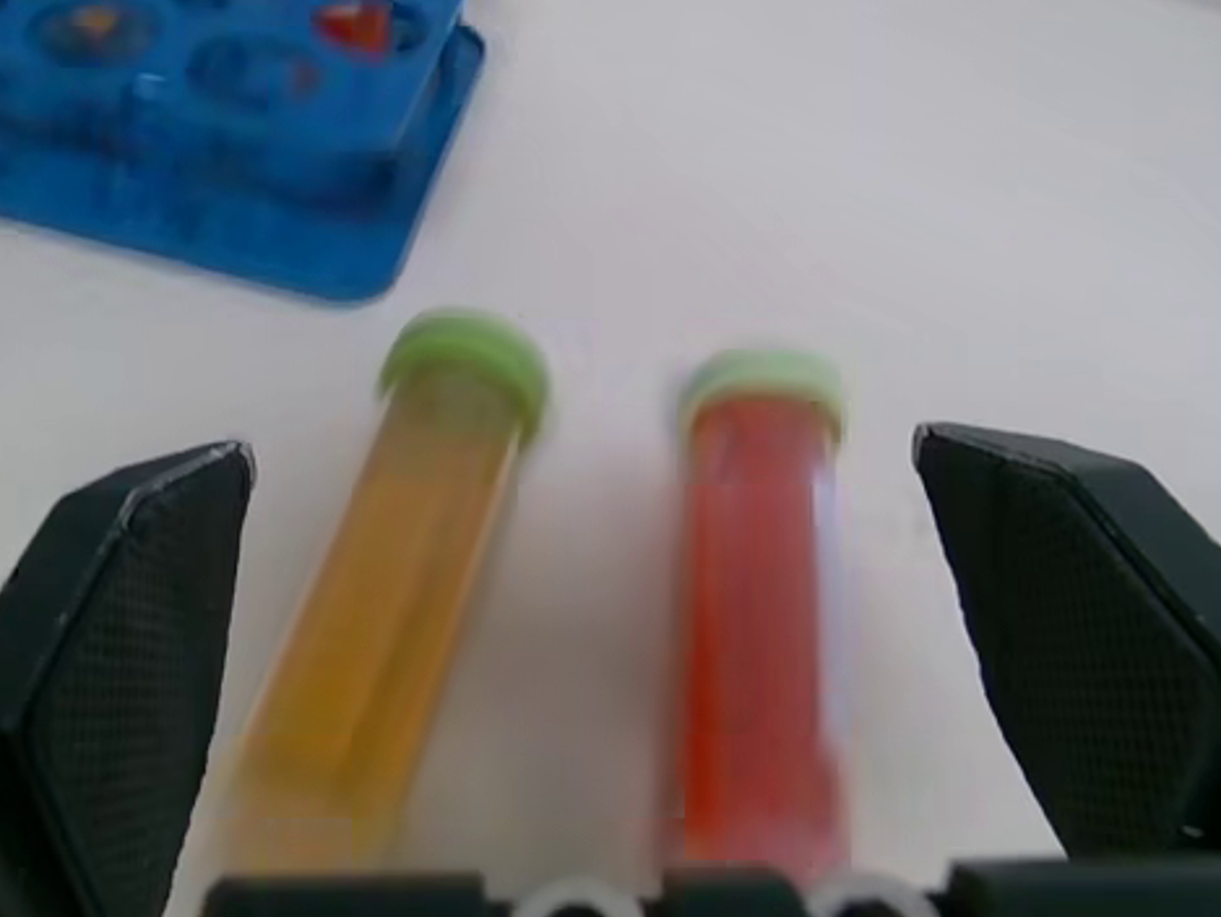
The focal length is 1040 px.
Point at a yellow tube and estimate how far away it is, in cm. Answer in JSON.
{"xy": [342, 717], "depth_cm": 15.6}
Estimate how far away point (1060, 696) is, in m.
0.078
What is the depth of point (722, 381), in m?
0.211
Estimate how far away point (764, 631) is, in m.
0.172
